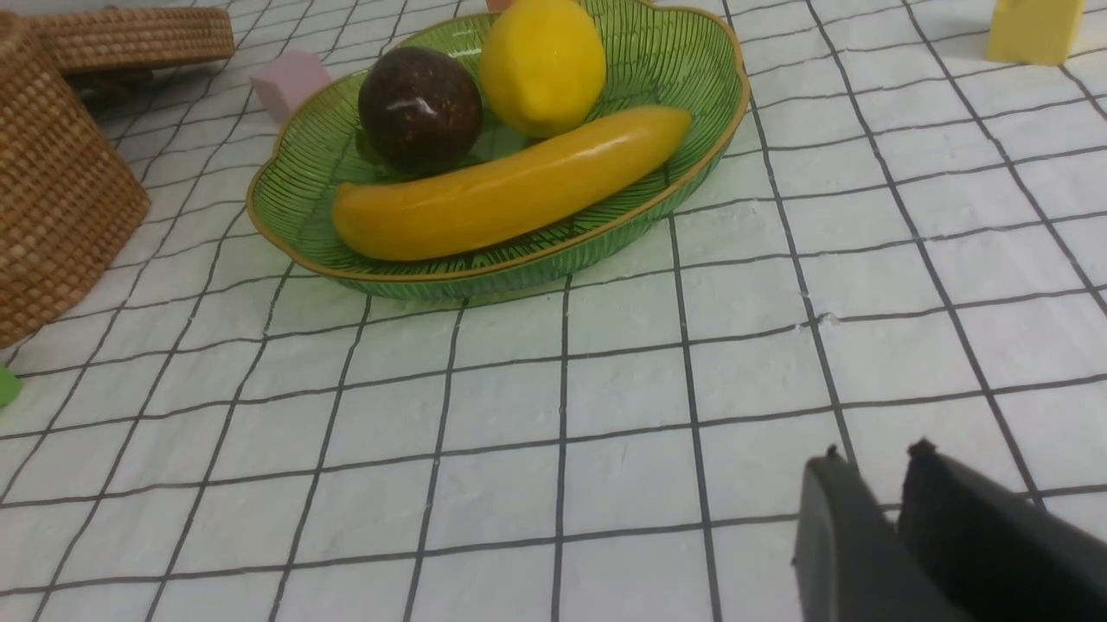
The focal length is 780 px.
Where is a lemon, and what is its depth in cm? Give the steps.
Pixel: (543, 63)
Opposite edges: (478, 69), (605, 69)
Size in pixels = 605 - 478 = 127 px
Physical size ≈ 6.5 cm
Depth = focal length * physical size / size in pixels = 780 * 6.5 / 127 = 39.9 cm
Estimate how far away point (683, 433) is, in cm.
27.5
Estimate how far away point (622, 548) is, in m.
0.249
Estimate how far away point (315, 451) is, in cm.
30.8
